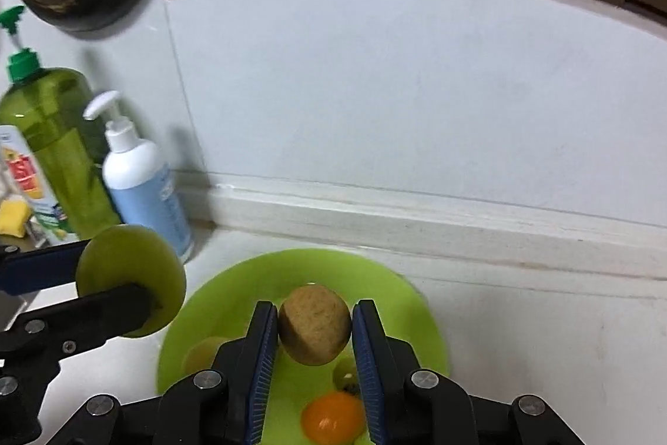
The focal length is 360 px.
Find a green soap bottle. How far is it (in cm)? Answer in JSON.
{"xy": [56, 152], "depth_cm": 25.6}
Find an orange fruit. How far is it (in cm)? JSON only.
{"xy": [333, 420], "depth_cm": 19.5}
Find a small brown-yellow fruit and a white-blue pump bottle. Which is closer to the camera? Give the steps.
Small brown-yellow fruit: pixel (314, 314), depth ~ 11.6 cm
White-blue pump bottle: pixel (137, 176), depth ~ 28.1 cm
Comparison: 11.6 < 28.1
Answer: small brown-yellow fruit
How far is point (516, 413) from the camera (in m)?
0.061
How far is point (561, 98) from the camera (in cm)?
22.3
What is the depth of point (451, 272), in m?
0.326
